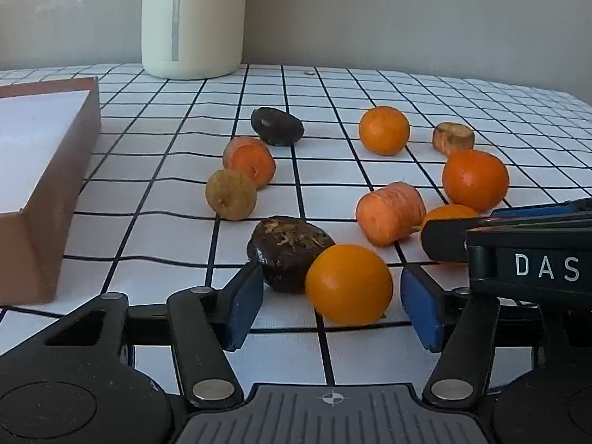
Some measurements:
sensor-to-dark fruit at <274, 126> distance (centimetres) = 29.8
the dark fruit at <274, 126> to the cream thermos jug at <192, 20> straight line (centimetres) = 21.9
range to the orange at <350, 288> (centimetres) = 14.1
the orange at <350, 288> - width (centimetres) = 3.3
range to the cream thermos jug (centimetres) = 42.1
